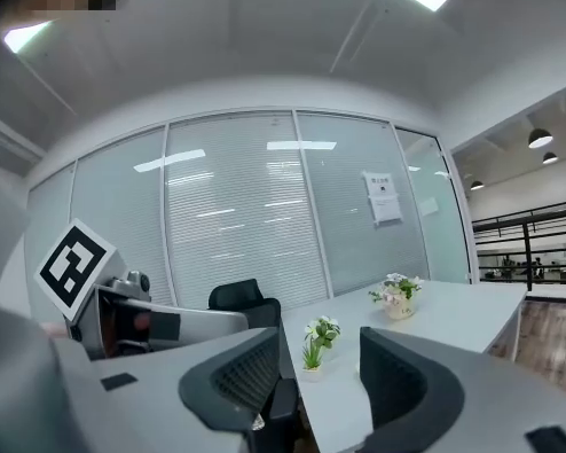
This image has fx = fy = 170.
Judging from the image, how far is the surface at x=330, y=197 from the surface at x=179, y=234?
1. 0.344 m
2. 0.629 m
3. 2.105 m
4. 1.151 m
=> 4. 1.151 m
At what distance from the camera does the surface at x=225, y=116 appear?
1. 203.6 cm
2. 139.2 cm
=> 2. 139.2 cm
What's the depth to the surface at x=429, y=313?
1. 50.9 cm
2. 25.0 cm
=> 1. 50.9 cm
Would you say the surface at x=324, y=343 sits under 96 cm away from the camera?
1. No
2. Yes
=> 2. Yes
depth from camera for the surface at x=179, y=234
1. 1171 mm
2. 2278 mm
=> 1. 1171 mm
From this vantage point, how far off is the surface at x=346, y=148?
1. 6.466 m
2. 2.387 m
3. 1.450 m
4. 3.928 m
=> 3. 1.450 m
